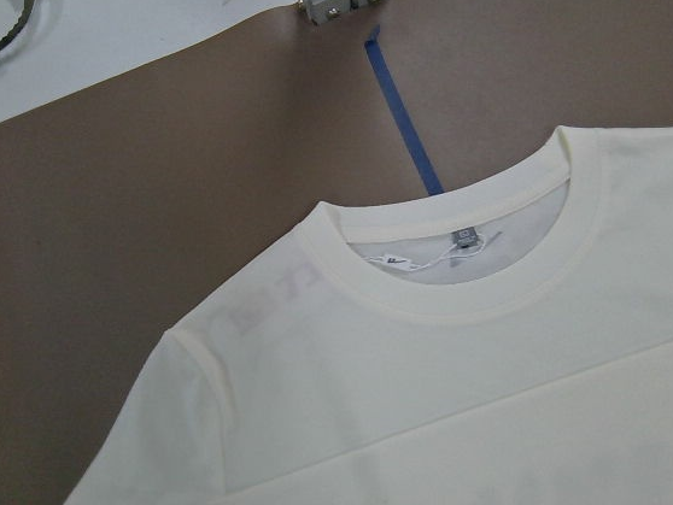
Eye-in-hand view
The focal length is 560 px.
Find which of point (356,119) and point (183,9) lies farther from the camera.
point (183,9)
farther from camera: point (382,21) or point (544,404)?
point (382,21)
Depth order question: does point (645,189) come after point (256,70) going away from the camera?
nope
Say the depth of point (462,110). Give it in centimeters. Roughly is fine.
39 cm
